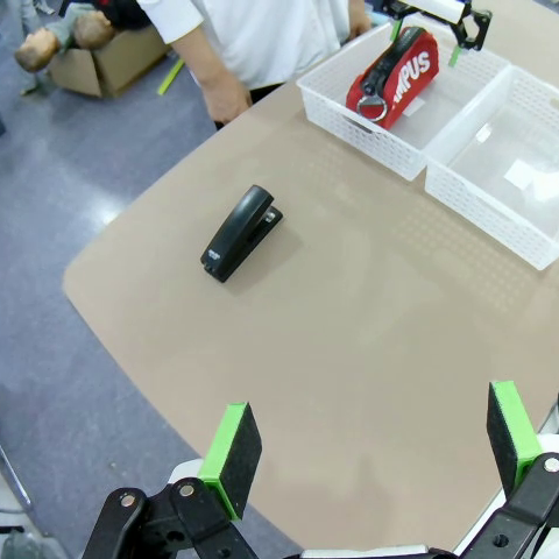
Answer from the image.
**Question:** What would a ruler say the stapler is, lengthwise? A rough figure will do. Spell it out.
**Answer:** Twelve centimetres.

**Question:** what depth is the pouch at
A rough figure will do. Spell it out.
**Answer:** Fifty-four centimetres.

